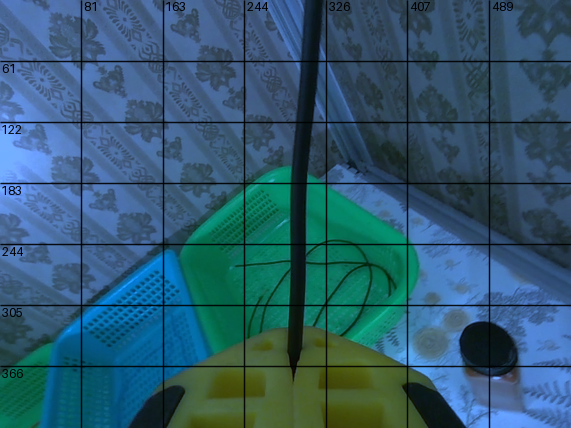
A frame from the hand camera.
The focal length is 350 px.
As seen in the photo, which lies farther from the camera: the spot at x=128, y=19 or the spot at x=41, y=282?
the spot at x=41, y=282
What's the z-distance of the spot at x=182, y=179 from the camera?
approximately 62.5 cm
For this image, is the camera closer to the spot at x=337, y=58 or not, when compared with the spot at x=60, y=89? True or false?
false
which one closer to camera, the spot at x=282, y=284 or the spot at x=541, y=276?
the spot at x=541, y=276
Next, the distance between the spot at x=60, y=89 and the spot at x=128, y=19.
approximately 14.0 cm
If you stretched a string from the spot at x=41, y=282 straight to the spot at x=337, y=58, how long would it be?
approximately 63.0 cm
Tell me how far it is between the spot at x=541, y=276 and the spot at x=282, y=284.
approximately 35.6 cm
